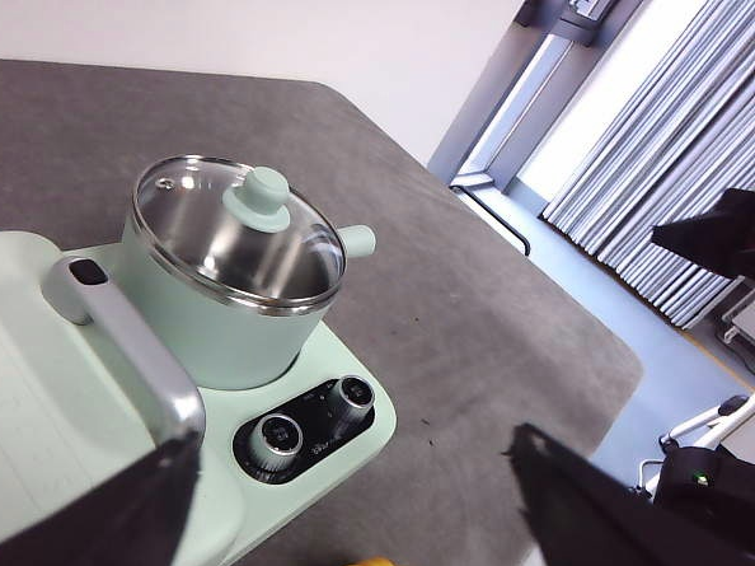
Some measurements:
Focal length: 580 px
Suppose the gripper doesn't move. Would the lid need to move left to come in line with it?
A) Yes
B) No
B
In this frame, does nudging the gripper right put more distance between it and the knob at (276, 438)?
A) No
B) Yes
B
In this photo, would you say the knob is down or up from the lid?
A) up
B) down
B
